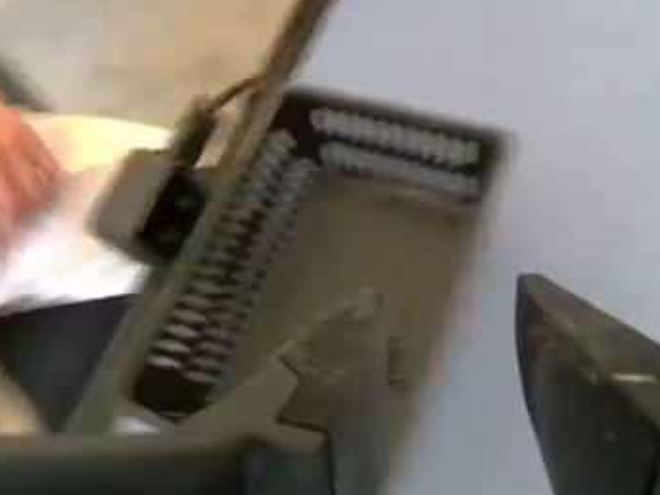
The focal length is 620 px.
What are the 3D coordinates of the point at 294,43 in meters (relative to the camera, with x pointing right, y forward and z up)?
(-0.020, 0.357, 0.119)

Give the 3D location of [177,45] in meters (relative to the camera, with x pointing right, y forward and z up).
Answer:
(-0.354, 1.465, 0.476)

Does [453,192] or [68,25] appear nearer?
[453,192]

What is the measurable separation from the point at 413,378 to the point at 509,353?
42 mm

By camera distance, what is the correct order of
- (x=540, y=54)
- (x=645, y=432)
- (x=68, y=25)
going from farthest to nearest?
1. (x=68, y=25)
2. (x=540, y=54)
3. (x=645, y=432)

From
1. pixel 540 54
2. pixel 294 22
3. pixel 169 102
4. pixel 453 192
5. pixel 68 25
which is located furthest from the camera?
pixel 68 25

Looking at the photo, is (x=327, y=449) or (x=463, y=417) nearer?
(x=327, y=449)

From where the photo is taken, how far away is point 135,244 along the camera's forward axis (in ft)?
0.90

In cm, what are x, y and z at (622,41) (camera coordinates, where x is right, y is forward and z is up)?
(14.9, 29.6, 10.5)

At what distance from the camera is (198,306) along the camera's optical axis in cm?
26.5

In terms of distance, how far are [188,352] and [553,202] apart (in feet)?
0.56

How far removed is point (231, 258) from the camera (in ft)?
0.91

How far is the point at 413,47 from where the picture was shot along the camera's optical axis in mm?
332

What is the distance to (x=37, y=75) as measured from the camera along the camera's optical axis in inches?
61.56

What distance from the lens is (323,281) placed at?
29.3 centimetres

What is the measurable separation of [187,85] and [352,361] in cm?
142.0

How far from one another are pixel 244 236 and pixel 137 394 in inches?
3.04

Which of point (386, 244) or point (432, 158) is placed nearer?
point (432, 158)

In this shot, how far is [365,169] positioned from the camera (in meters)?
0.29

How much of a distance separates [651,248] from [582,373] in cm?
21.2

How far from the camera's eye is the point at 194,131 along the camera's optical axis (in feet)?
1.00

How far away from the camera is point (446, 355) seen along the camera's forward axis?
0.872ft

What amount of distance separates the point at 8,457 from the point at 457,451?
0.23 m
